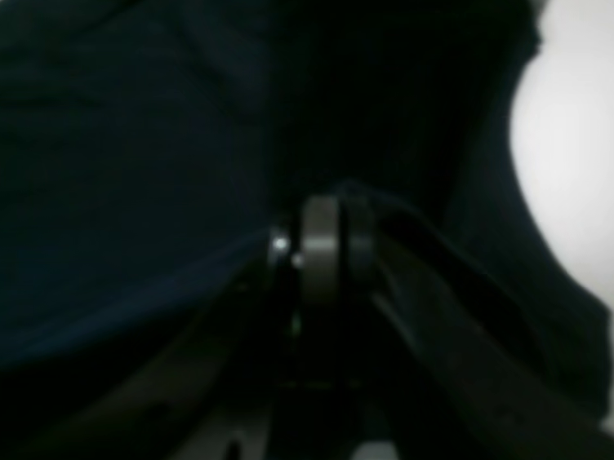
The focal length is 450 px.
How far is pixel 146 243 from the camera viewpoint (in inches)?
10.25

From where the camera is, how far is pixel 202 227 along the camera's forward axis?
0.250 meters

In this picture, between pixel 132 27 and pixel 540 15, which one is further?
pixel 132 27

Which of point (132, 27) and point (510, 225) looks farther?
point (132, 27)

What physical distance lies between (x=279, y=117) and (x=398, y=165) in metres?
0.079

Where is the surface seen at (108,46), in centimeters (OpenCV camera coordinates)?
(-13.9, -12.9, 33.1)

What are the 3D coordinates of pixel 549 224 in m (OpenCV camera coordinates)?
(0.101, -0.002, 0.181)

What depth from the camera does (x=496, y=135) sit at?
0.666 ft

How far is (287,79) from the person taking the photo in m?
0.264

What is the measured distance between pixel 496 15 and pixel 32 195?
30.0cm

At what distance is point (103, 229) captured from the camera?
0.902 ft

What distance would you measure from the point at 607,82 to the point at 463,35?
0.237 ft

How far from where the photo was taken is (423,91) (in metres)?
0.228

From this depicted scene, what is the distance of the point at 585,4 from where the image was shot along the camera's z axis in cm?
21.0

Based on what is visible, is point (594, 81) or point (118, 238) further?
point (118, 238)

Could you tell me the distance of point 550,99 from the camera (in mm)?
200

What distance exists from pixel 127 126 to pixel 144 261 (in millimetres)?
95

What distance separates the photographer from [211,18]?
0.304m

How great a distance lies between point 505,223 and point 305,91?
0.435 feet

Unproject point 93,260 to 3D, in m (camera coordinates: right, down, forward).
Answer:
(-0.125, 0.018, 0.270)

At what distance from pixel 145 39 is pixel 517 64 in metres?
0.240
